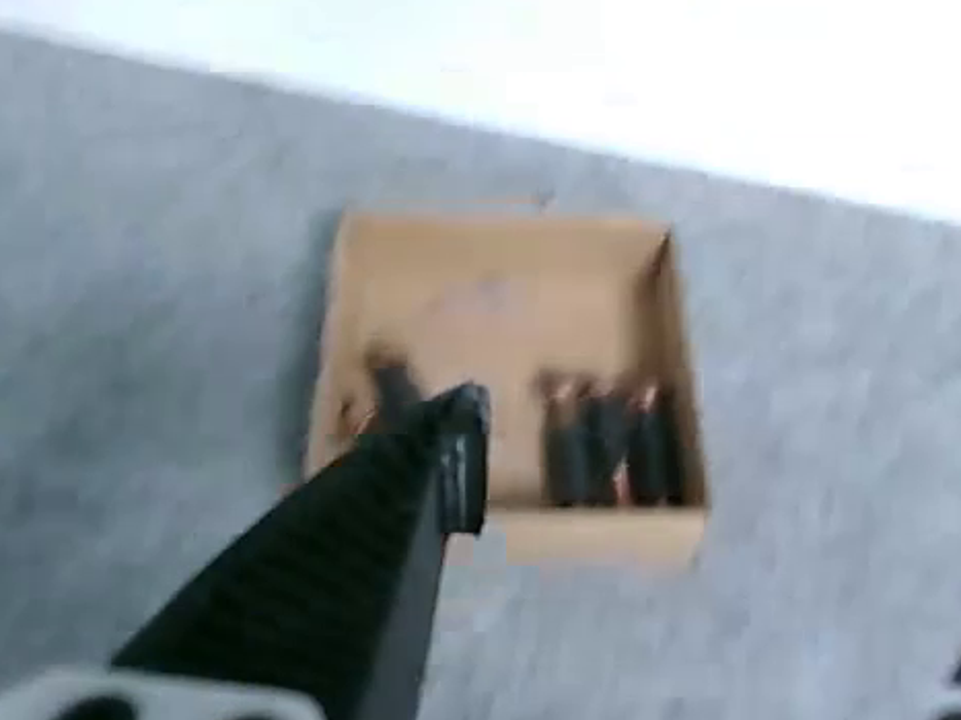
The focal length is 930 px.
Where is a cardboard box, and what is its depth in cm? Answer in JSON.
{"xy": [490, 299], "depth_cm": 46.2}
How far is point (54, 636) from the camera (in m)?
0.357
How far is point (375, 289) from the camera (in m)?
0.461
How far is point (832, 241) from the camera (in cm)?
50.3
